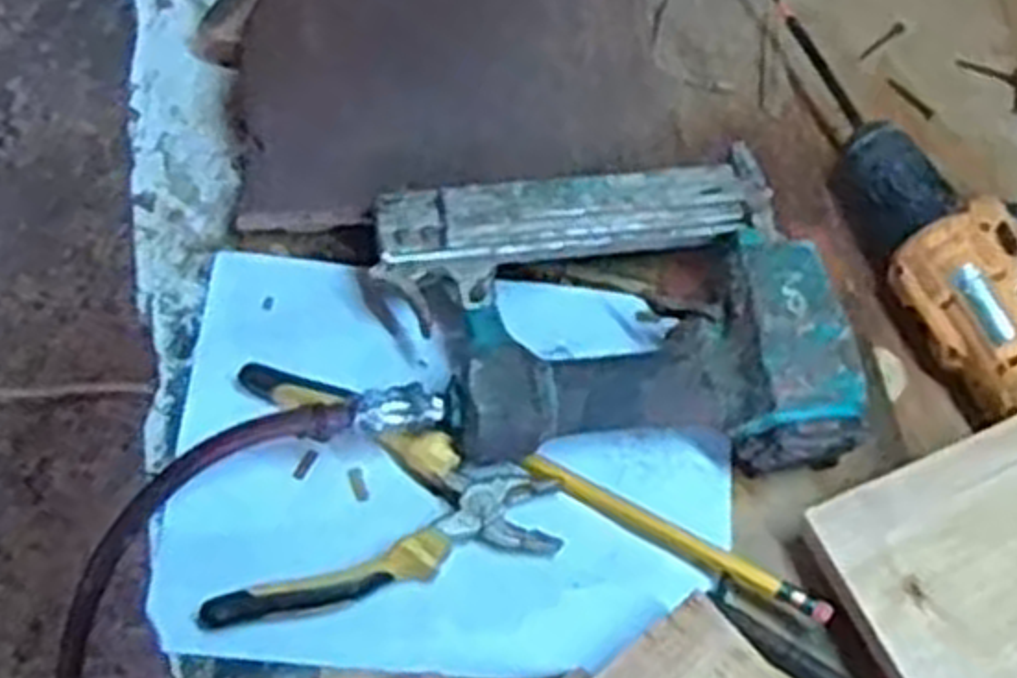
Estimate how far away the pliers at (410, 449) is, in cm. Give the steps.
Opposite edges: (197, 625), (555, 490)
Real span across the view: about 18.4 cm
Span in the image = sqrt((555 - 197)^2 + (625 - 490)^2) = 383 px
Focal length: about 1290 px
Distance from the camera = focal length * real span / span in the image = 1290 * 18.4 / 383 = 62.0 cm
